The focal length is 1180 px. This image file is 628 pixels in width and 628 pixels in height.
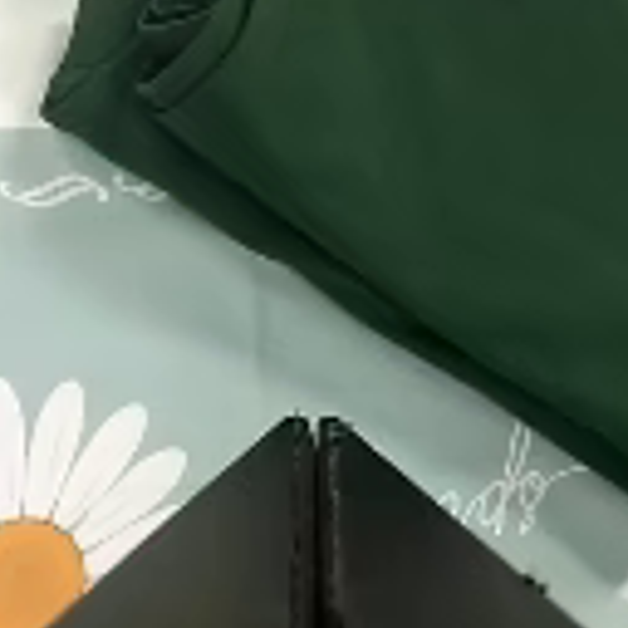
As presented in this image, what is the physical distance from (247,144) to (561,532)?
18.8 cm

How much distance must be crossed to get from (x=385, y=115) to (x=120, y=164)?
0.288 feet

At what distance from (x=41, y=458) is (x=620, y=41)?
24.6 centimetres

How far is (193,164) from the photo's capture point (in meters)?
0.361

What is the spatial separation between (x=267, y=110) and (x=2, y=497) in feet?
0.457

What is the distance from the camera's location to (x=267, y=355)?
0.379 meters

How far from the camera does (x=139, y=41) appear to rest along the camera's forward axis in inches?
13.77

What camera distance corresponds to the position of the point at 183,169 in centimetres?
36.0

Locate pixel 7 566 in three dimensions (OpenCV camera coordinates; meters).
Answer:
(-0.088, 0.073, 0.343)

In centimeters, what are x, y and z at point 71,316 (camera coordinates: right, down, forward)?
(-7.2, 0.1, 35.0)

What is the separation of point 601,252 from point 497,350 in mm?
54

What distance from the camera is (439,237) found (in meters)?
0.390

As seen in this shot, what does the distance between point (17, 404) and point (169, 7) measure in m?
0.127

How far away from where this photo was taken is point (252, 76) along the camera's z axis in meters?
0.360

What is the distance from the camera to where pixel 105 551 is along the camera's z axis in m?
0.357

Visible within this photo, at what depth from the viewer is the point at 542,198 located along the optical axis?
40.8cm

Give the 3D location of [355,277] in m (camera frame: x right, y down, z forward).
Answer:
(0.014, -0.012, 0.388)

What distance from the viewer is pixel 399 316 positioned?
1.300 ft
